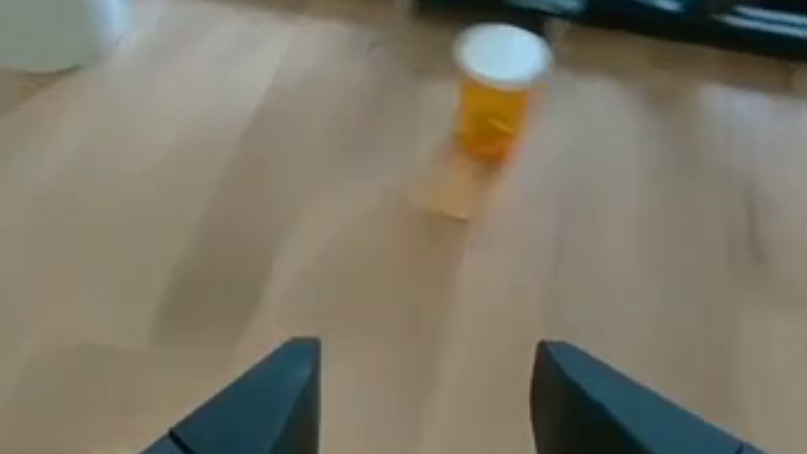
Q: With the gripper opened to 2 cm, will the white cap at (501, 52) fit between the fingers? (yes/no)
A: No
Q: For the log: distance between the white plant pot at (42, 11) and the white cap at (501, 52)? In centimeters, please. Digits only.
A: 27.6
